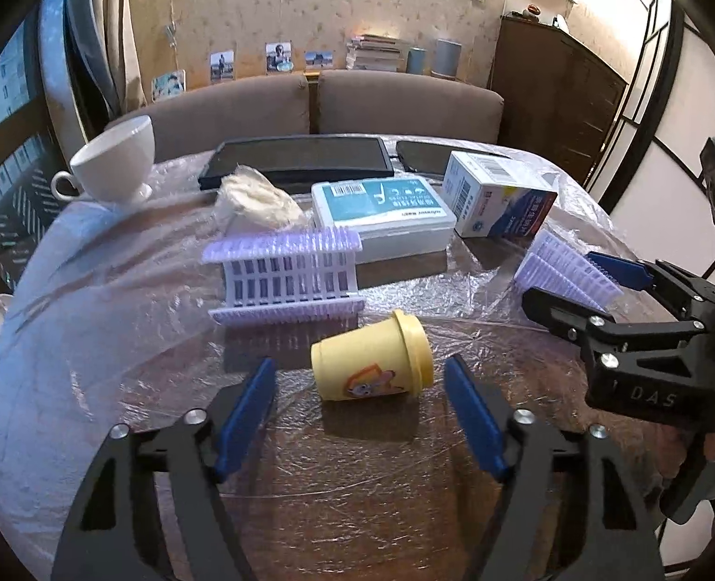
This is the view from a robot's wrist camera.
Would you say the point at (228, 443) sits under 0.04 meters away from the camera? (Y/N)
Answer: N
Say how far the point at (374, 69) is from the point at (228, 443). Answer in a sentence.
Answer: Between the point at (374, 69) and the point at (228, 443), the distance is 1.443 meters.
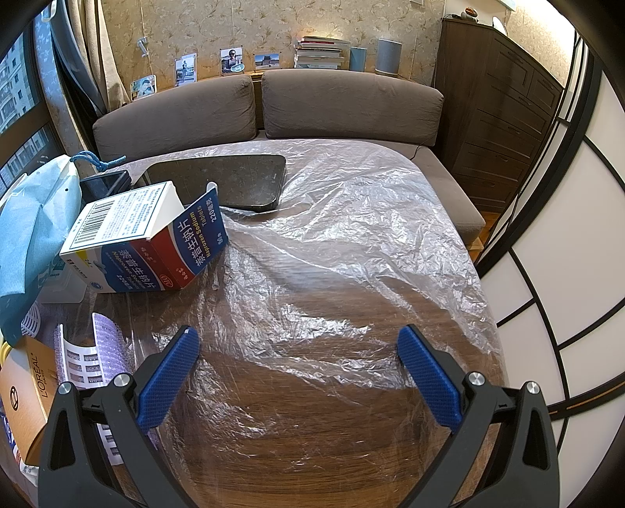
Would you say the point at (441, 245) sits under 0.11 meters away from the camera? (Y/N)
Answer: N
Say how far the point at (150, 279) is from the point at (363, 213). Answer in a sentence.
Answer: Between the point at (150, 279) and the point at (363, 213), the distance is 0.143 meters.
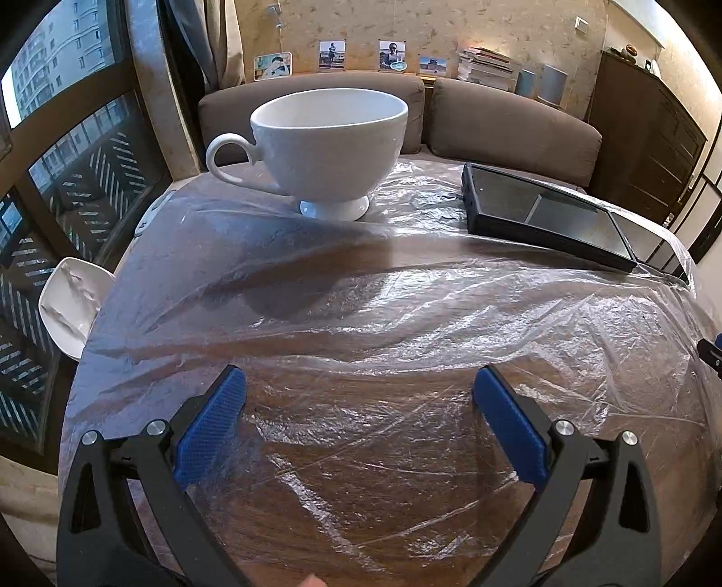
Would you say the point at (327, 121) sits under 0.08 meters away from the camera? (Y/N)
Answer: N
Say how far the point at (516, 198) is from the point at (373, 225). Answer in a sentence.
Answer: Between the point at (516, 198) and the point at (373, 225), the distance is 0.105 meters.
